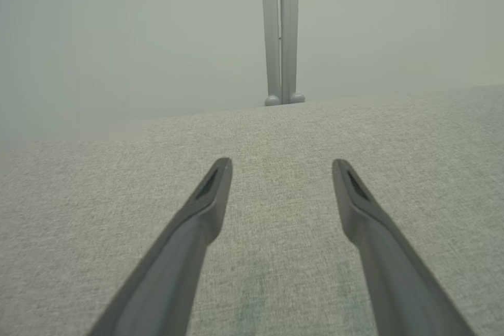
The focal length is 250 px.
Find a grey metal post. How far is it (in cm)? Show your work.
Pixel: (281, 43)
Opposite edges: (264, 40), (296, 39)
Apparent size = sqrt((296 - 264)^2 + (40 - 39)^2) = 32 px
Physical size ≈ 7.4 cm
Depth = focal length * physical size / apparent size = 250 * 7.4 / 32 = 57.8 cm
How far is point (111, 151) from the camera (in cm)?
24.4
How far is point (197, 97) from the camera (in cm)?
61.0
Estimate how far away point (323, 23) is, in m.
0.566
